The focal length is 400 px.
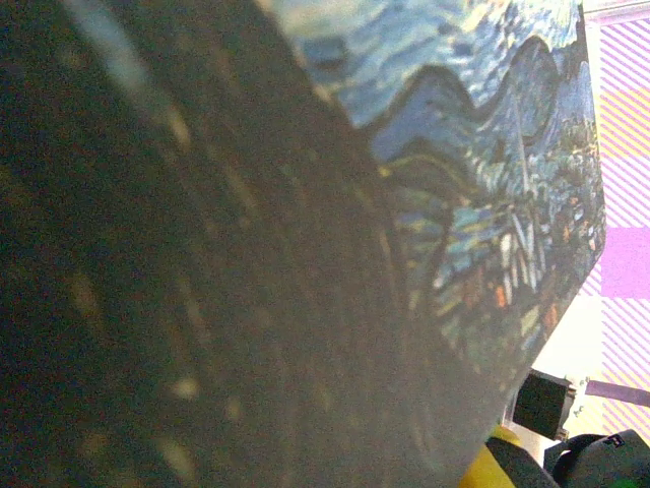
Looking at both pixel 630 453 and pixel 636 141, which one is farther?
pixel 636 141

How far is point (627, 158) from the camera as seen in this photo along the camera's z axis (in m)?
0.50

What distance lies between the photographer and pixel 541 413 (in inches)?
6.08

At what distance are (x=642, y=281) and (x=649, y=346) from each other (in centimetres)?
7.7

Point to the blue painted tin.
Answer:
(477, 153)

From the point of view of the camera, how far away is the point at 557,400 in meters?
0.15

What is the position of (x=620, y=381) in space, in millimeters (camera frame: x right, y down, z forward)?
(365, 165, 478)

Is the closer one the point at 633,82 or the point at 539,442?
the point at 539,442

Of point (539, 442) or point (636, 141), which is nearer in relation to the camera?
point (539, 442)

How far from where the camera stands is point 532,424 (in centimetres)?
15.4

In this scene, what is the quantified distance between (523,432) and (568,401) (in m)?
0.02

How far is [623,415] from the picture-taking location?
475 millimetres

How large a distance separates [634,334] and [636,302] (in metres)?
0.04

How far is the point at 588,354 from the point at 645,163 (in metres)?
0.25

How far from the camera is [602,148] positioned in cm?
50.8

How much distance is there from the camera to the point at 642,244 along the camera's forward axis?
48.3 centimetres

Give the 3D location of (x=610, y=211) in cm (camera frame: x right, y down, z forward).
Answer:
(36.8, -4.2, 49.8)

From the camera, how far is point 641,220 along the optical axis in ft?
1.59
